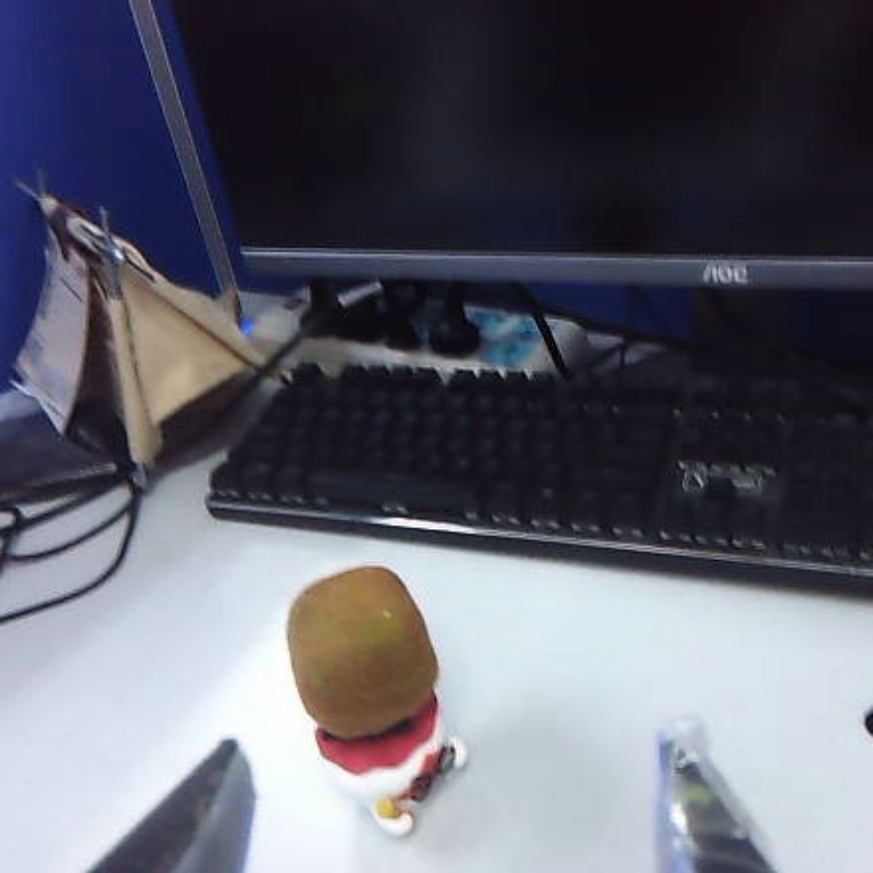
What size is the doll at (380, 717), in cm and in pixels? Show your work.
Physical size ≈ 10.4 cm
Edges: (334, 575), (411, 809)
Size in pixels = √((411 - 334)² + (809 - 575)²) = 246 px
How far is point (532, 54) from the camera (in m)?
0.463
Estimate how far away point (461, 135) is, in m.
0.500
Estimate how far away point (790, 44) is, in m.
0.425
